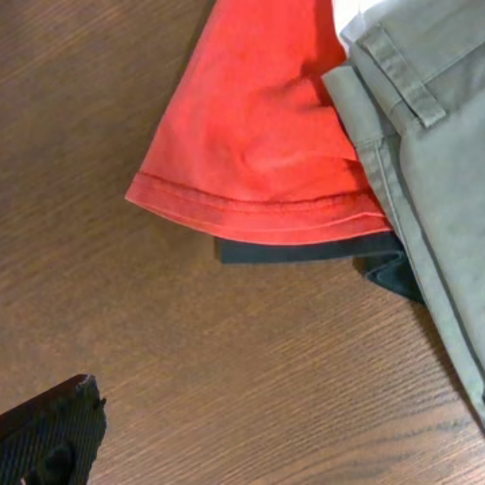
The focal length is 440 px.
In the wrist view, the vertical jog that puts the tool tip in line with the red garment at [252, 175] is 1.0 cm up.
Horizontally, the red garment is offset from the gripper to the left.
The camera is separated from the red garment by 21.9 cm.
